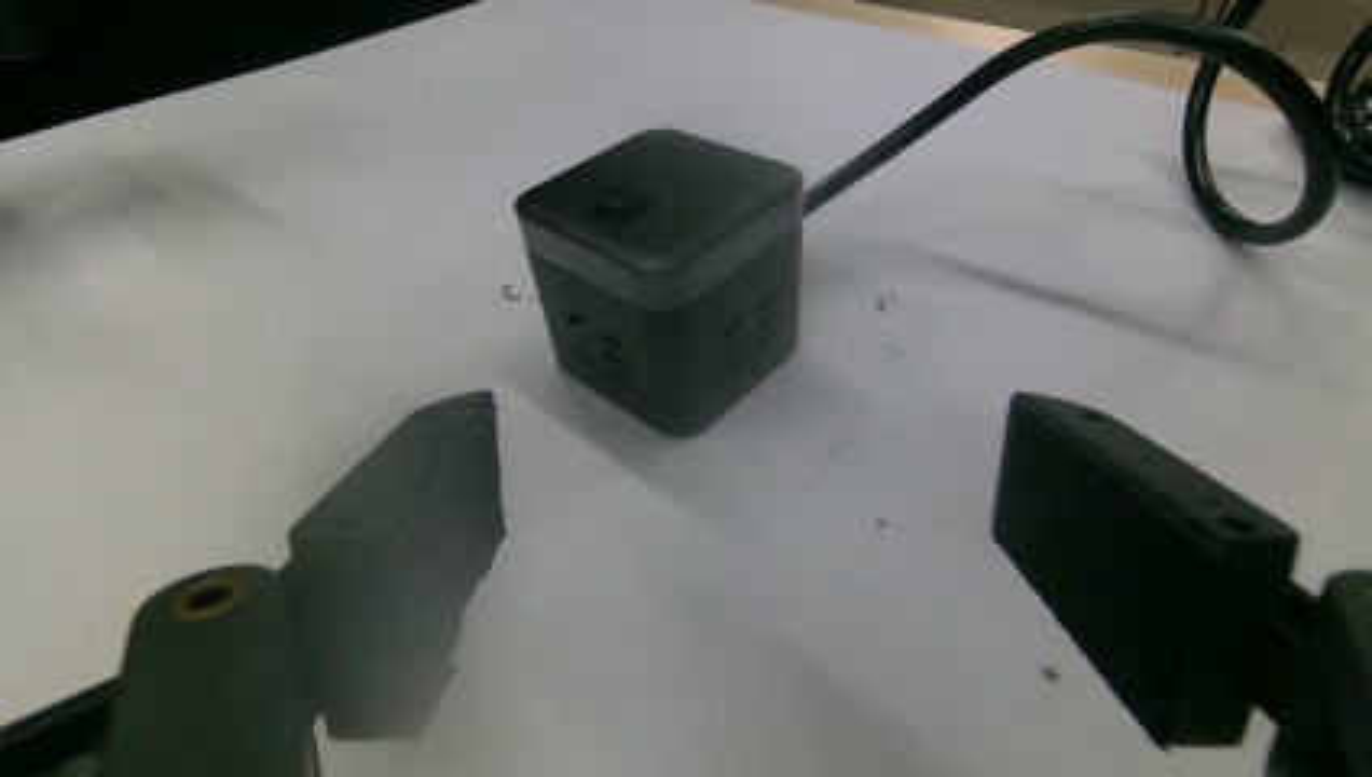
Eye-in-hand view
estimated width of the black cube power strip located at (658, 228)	71 mm
